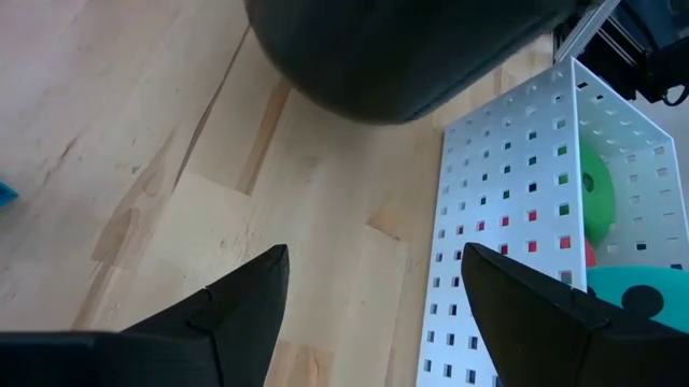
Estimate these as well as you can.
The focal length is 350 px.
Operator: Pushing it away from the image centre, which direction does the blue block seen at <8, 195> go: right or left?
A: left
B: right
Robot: A
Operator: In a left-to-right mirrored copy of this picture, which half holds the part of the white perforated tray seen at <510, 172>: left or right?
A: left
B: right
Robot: A
